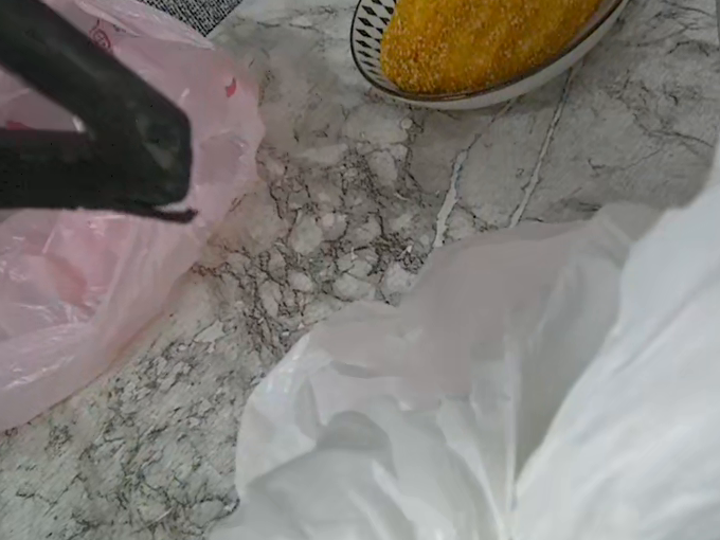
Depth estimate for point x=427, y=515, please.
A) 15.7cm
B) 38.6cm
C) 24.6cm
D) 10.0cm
D

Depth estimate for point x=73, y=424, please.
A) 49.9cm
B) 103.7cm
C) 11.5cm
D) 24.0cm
A

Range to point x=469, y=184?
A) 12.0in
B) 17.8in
B

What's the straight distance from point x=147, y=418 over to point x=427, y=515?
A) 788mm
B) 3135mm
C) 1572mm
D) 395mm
D

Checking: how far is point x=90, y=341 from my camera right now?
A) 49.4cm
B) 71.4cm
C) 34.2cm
A

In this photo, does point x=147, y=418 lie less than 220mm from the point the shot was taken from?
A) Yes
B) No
B

